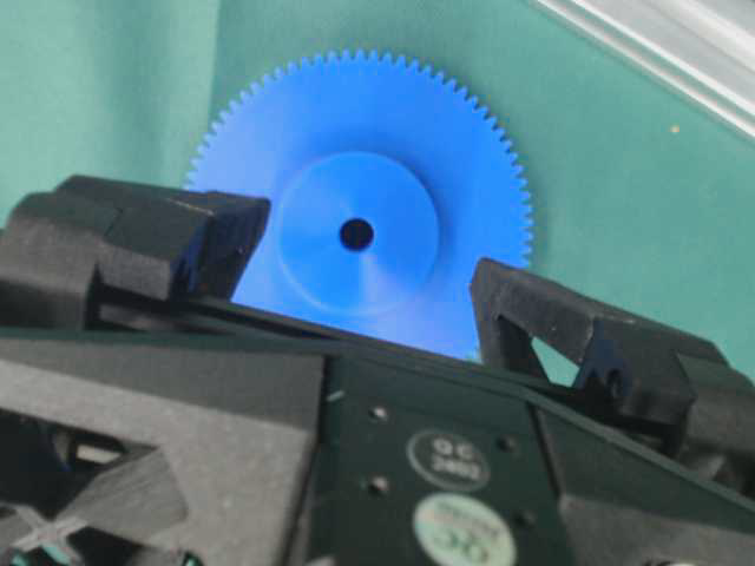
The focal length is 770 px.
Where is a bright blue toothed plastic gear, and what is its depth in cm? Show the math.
Location: (368, 138)
Endpoints: (200, 150), (528, 232)
Size in the image = sqrt((528 - 200)**2 + (232 - 150)**2) = 338 px
True size ~ 10.2 cm
Distance from the camera = focal length * true size / size in the image = 770 * 10.2 / 338 = 23.2 cm
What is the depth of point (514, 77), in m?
0.229
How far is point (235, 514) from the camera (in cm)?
9.3
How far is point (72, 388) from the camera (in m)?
0.093
